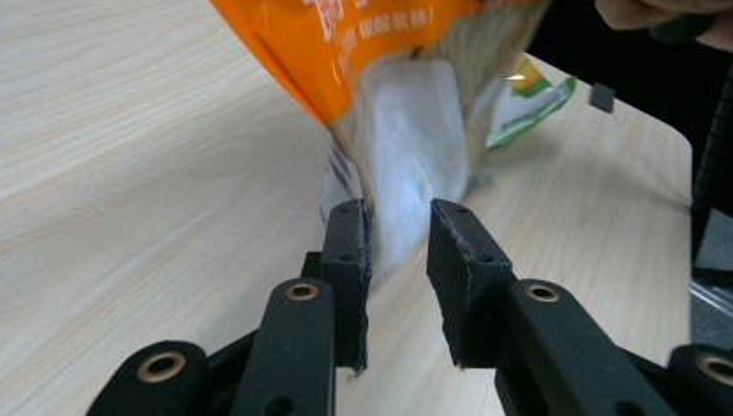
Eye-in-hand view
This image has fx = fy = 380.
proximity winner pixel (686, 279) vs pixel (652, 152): pixel (686, 279)
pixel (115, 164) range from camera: 18.5 cm
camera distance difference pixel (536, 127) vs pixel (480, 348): 21.2 cm
